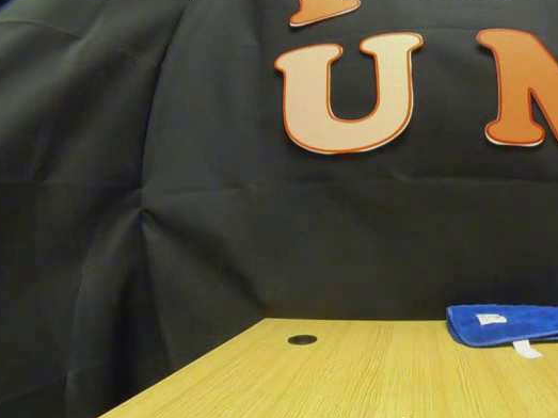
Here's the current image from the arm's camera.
<question>In this picture, how far from the camera is the wooden table at x=292, y=401? Measure in millimetres.</question>
<answer>345</answer>
<question>Which is the more distant of pixel x=507, y=135 and the folded blue towel at x=537, y=322?</question>
<answer>pixel x=507, y=135</answer>
<question>depth from camera for pixel x=361, y=219
Measure in millimetres.</question>
<answer>660</answer>
<question>How far is pixel x=407, y=199 from me, looking through this camera? Measure in millimetres.</question>
<answer>623</answer>
<question>Which one is less deep in the scene, pixel x=512, y=194 or pixel x=332, y=384?</question>
<answer>pixel x=332, y=384</answer>
<question>How far is pixel x=260, y=148 from me, looking through this camera? Measure in millimetres.</question>
<answer>728</answer>
<question>Depth reading at pixel x=481, y=382? Measure in millimetres.</question>
<answer>324</answer>
